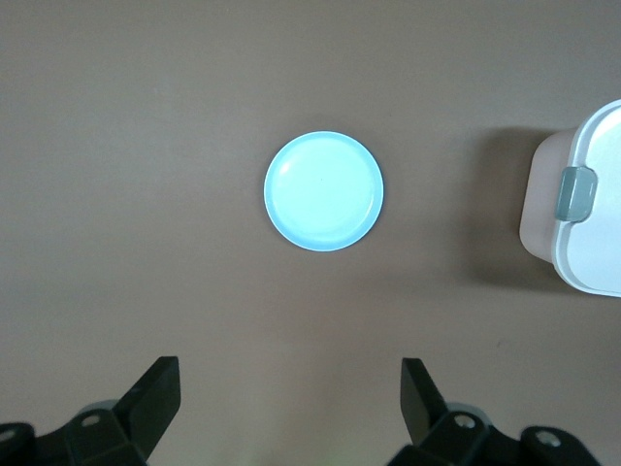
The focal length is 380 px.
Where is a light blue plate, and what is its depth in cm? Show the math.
Pixel: (324, 184)
Edges: (323, 131), (323, 250)
Span in pixels = 250 - 131 = 119 px
True span ≈ 18.6 cm
Distance from the camera = focal length × true span / span in pixels = 380 × 18.6 / 119 = 59.4 cm
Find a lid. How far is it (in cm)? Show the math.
Pixel: (587, 247)
Edges: (586, 120), (586, 290)
Span in pixels = 290 - 120 = 170 px
True span ≈ 20.8 cm
Distance from the camera = focal length × true span / span in pixels = 380 × 20.8 / 170 = 46.5 cm
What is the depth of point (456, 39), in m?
0.57
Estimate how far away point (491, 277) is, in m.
0.62
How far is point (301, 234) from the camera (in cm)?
60.9
